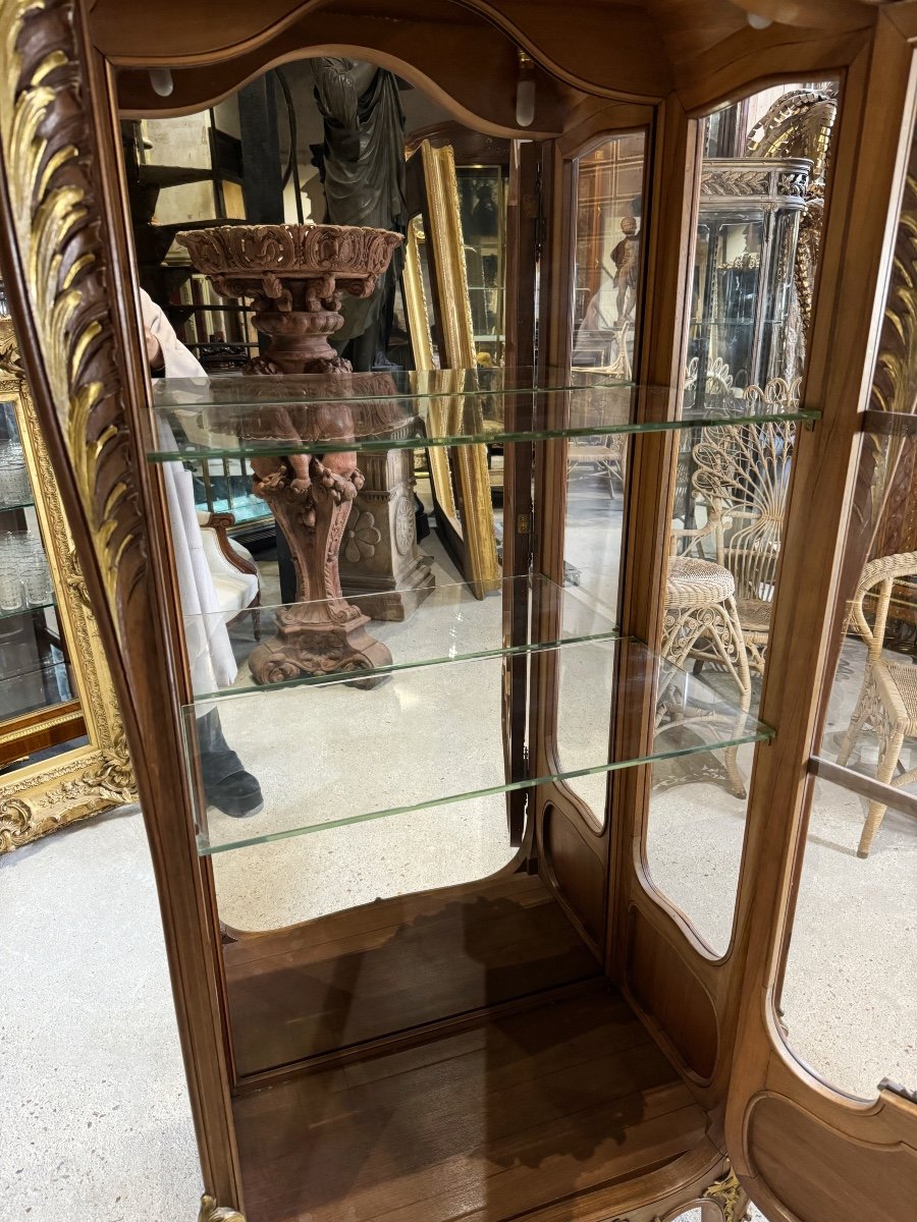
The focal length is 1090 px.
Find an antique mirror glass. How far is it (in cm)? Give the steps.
Pixel: (405, 610)
Opposite edges: (368, 1035), (375, 74)
Apparent span = sqrt((375 - 368)^2 + (1035 - 74)^2) = 961 px
Actual span: about 123.2 cm
Distance from the camera = focal length * actual span / apparent span = 1090 * 123.2 / 961 = 139.7 cm
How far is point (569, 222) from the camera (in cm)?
121.0
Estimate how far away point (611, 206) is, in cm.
117.2
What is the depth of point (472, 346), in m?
1.39
